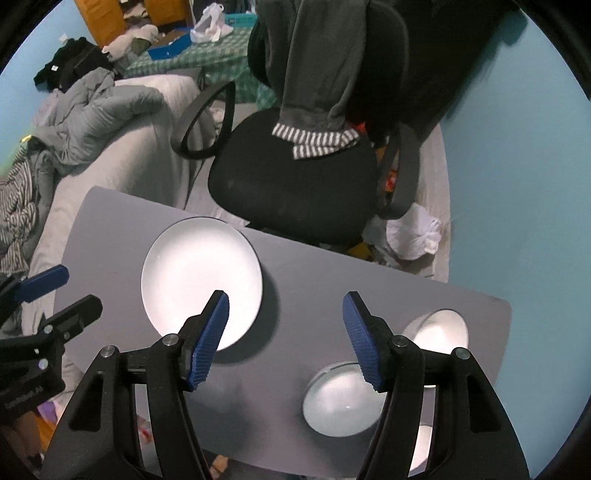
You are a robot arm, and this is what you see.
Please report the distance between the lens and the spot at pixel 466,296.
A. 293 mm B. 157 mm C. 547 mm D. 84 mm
A.

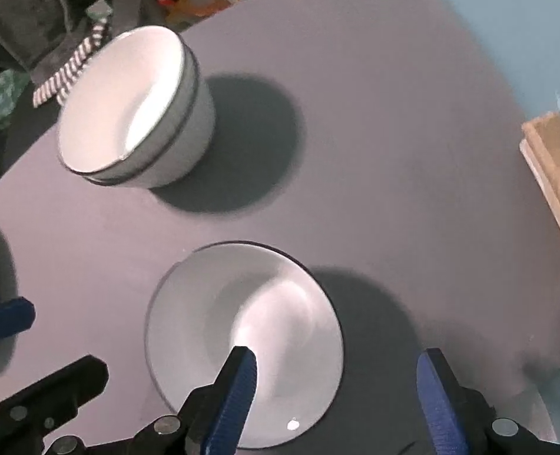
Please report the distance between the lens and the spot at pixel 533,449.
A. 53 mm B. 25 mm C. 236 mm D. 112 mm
A.

